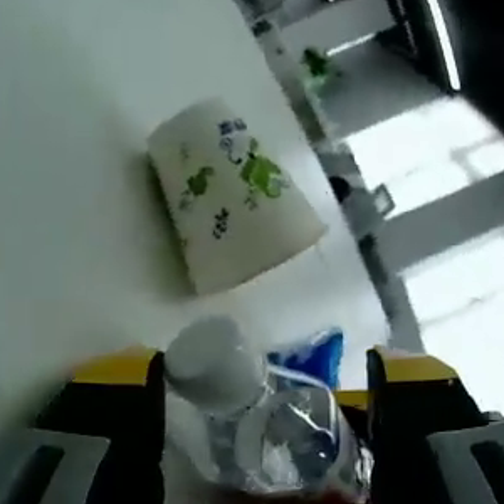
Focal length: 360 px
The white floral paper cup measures 53 mm across.
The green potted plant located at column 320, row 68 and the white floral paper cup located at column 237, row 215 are 3657 mm apart.
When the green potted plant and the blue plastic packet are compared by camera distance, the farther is the green potted plant.
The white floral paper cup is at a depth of 151 mm.
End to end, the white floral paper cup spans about 81 mm.
